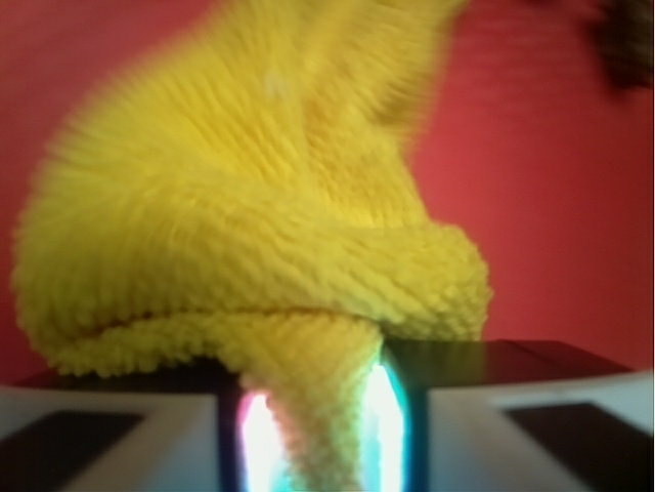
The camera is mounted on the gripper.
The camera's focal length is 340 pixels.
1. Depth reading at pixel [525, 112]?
111 mm
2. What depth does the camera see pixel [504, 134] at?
110 mm
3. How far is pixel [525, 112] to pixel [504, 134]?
12 mm
